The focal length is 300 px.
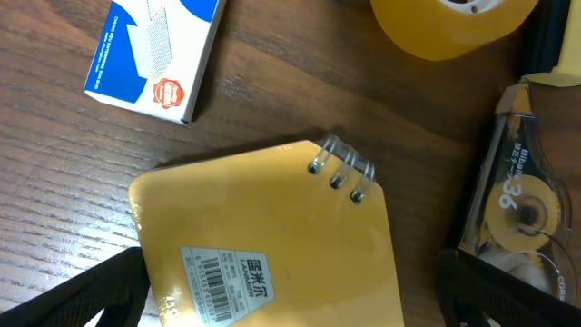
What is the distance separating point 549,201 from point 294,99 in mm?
102

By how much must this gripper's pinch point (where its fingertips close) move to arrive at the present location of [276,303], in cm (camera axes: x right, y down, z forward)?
(-0.3, 1.1, 0.1)

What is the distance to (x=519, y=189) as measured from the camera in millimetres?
107

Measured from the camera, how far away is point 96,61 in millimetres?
85

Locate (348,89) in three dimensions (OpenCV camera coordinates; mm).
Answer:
(23, -27, 111)

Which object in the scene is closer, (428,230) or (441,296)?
(441,296)

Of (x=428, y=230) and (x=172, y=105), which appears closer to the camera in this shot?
(x=172, y=105)

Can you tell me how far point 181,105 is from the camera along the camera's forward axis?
0.088 meters

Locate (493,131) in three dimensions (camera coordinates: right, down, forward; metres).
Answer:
(0.079, -0.012, 0.112)

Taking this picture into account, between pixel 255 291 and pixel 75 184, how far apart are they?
0.233 ft

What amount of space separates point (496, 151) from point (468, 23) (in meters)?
0.047

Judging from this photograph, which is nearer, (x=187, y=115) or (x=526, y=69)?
(x=187, y=115)

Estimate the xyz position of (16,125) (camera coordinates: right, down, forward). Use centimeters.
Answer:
(-9.0, -1.2, 9.7)

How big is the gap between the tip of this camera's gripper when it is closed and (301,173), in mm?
32

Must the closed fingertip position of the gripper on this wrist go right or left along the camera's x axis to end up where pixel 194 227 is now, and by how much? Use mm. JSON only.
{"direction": "left", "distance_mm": 29}

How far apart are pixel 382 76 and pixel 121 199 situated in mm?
105

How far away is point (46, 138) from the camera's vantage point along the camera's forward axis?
3.86 inches

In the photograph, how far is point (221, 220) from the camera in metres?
0.092

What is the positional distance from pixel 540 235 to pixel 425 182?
4.5cm

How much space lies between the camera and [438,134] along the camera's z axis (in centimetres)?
11.6

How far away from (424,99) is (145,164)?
107 millimetres

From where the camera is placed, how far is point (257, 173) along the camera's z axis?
9.3cm

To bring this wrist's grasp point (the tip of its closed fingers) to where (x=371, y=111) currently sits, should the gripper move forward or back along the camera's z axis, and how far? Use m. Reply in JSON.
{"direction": "forward", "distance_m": 0.017}

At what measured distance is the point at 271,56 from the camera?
0.107m

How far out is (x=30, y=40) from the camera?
9.6cm
